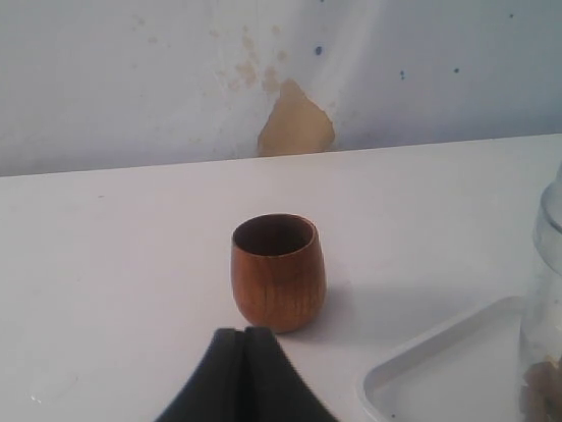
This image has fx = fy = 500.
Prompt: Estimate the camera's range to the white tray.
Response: ~12.8 inches

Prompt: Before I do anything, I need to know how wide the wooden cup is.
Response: ~2.8 inches

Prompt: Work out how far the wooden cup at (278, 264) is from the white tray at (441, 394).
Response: ~5.3 inches

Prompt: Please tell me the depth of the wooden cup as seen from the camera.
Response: ~14.1 inches

